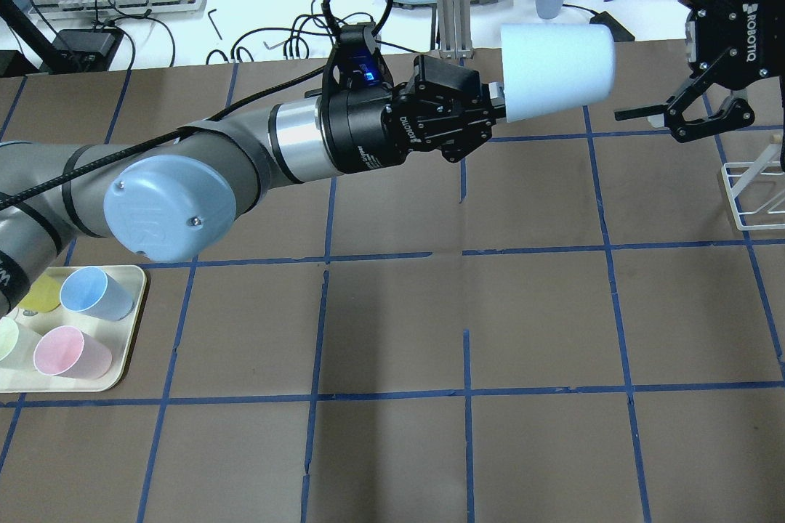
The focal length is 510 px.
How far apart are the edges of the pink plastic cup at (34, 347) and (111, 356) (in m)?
0.101
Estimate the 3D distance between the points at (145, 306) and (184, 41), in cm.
73.6
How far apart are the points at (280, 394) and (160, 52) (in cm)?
94.8
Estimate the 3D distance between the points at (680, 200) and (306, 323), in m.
0.685
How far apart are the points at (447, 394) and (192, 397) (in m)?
0.404
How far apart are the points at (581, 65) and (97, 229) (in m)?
0.393
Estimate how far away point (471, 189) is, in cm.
94.0
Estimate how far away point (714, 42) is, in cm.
38.7
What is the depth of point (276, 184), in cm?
47.9
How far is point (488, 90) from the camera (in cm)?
43.9
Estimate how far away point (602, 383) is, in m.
0.778
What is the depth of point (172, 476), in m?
0.761
